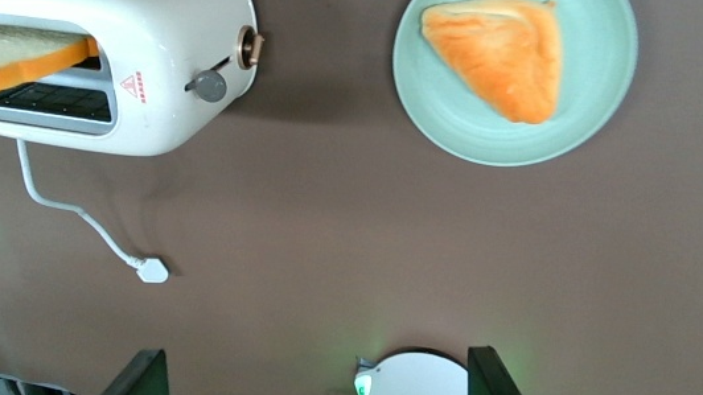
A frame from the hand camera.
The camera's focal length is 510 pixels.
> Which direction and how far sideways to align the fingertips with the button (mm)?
left: 99 mm
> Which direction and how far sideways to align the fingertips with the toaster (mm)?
left: 146 mm
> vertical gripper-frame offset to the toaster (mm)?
up: 126 mm
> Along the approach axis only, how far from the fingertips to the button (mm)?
around 228 mm
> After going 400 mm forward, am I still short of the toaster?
no
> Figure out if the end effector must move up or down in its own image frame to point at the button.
up
